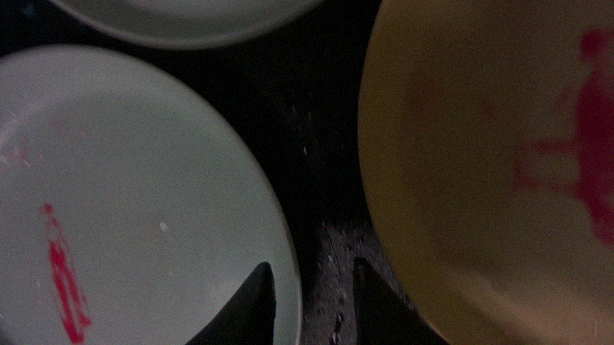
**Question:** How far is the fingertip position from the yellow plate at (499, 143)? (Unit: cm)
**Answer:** Roughly 7.7cm.

